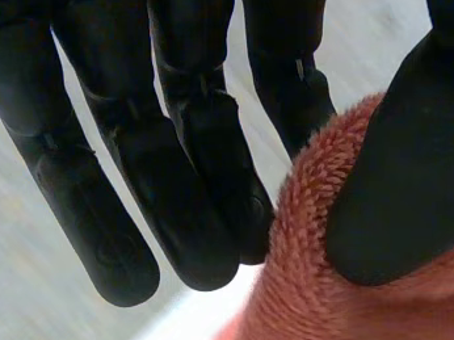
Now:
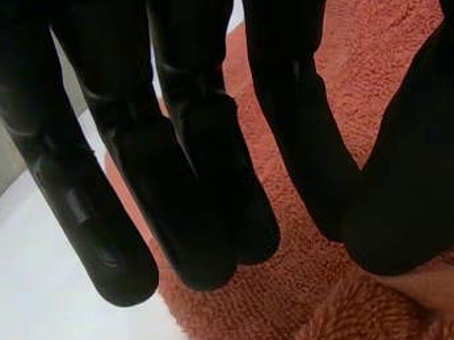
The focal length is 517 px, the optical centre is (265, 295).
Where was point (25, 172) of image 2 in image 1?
out of view
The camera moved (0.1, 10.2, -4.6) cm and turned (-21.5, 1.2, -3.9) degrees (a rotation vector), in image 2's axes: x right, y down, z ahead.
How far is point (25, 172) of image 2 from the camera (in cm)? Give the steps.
Same point in image 1: out of view, so can't triangulate
Depth by eye ≈ 64.3 cm
